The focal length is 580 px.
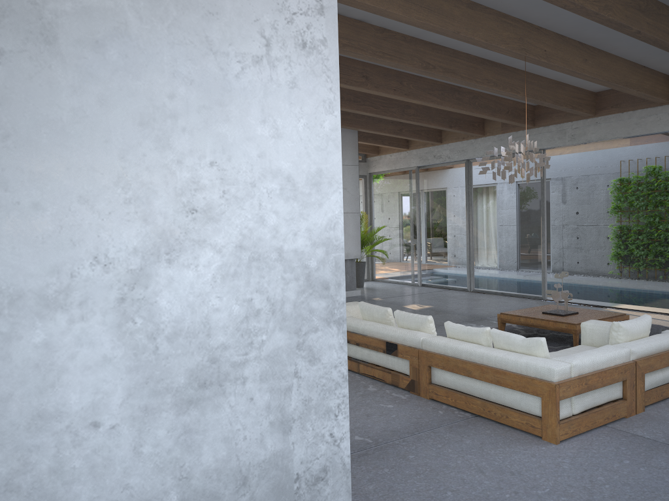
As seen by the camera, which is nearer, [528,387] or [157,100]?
[157,100]

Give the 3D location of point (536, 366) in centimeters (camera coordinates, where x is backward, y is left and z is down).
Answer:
(-409, -142, 82)

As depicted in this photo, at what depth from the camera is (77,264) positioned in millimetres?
1426

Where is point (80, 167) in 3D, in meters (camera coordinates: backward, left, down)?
(-1.42, 0.62, -0.20)

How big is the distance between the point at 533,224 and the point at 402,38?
16.5 ft

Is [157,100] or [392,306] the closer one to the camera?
[157,100]

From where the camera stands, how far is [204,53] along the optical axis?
159 centimetres

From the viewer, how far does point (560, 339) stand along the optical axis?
23.6 ft

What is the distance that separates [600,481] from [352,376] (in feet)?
9.14

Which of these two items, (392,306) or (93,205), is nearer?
(93,205)

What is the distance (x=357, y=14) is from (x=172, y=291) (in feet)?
19.1

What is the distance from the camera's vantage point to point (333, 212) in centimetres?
184

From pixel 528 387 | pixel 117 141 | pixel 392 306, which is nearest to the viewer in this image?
pixel 117 141

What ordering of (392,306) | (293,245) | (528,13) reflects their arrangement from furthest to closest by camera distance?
(392,306)
(528,13)
(293,245)

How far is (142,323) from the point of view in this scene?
1.52 meters

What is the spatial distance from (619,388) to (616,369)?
19cm

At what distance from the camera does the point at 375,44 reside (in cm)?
690

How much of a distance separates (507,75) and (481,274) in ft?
15.5

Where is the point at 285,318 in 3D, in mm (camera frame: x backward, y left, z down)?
(-1750, 149, 204)

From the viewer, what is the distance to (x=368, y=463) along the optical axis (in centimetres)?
373

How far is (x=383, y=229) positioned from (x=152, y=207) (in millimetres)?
12871

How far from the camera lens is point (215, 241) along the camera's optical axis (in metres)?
1.62

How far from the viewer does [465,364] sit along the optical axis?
4.61 m
